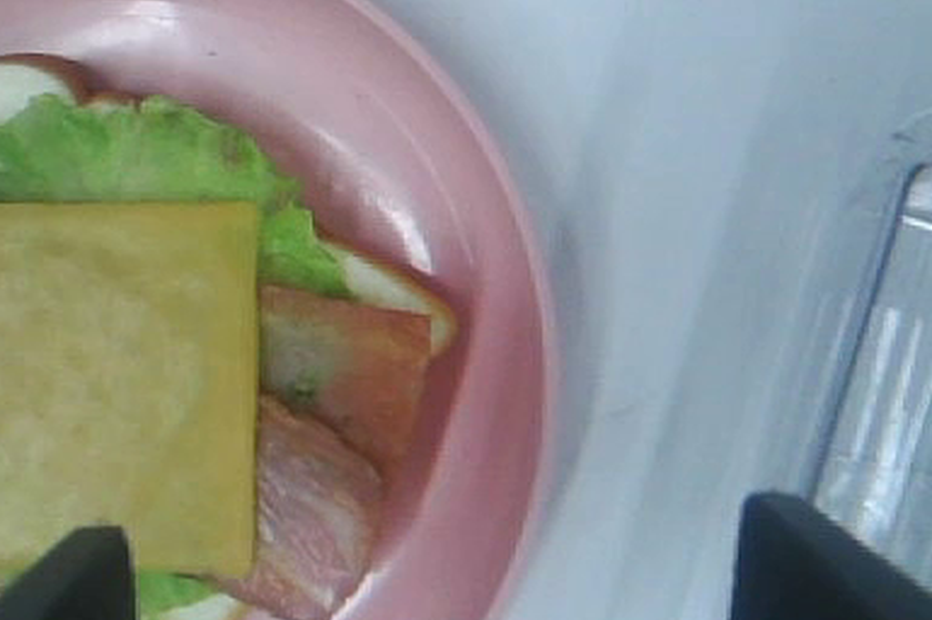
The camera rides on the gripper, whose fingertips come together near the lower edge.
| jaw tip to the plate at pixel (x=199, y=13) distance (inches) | 8 |
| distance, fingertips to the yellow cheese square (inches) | 6 |
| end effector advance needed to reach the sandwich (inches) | 6 |
